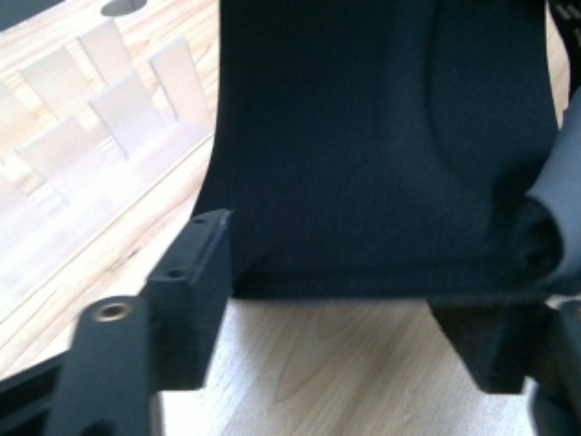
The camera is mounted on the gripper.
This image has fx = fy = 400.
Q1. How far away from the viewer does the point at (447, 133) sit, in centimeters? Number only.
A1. 16.0

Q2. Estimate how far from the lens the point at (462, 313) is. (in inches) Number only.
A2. 3.7

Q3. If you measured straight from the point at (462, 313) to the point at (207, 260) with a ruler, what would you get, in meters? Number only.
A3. 0.061

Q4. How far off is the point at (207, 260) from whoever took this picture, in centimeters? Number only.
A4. 8.7

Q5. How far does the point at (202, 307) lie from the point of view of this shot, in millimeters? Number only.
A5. 83

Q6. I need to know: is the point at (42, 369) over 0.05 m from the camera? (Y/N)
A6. Y

